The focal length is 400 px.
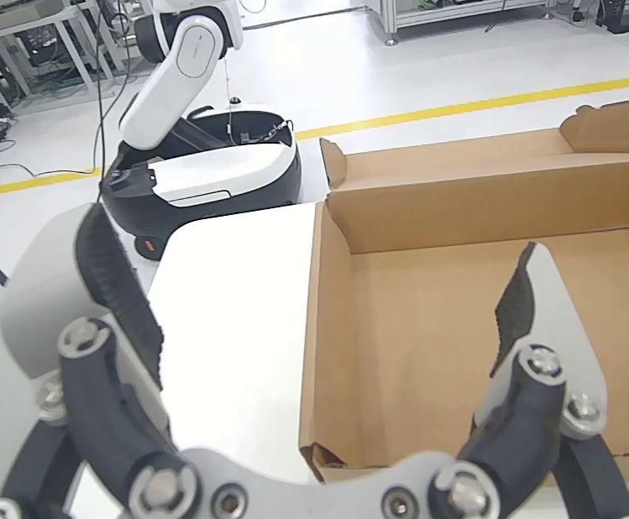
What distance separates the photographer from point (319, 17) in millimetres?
3465

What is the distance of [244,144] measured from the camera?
153.3 cm

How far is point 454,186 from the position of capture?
0.351 metres

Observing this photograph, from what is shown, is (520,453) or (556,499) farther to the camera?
(556,499)

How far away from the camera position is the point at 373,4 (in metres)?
2.847

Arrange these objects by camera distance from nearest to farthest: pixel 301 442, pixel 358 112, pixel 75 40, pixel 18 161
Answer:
pixel 301 442, pixel 358 112, pixel 18 161, pixel 75 40

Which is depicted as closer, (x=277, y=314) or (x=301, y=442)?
(x=301, y=442)

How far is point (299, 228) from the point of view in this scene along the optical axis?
44.0 cm

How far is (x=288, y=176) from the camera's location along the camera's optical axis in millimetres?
1437

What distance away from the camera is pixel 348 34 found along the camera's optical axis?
305.9cm

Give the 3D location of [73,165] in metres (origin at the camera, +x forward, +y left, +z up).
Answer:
(2.304, 1.436, 0.553)

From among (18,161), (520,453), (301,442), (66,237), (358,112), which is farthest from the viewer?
(18,161)

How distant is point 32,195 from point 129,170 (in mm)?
1200

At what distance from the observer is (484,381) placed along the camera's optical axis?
11.12 inches

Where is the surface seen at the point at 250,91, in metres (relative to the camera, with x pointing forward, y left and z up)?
(2.618, 0.431, 1.130)

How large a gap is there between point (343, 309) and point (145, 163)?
129.7 centimetres

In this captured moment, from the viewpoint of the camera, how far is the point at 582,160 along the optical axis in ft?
1.133

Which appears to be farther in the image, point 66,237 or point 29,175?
point 29,175

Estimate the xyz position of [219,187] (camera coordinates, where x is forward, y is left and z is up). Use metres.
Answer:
(1.303, 0.312, 0.236)

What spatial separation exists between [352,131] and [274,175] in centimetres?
85.3

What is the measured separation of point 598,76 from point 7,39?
4.358m

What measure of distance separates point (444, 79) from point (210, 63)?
159.6cm

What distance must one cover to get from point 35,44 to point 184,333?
4.375 m
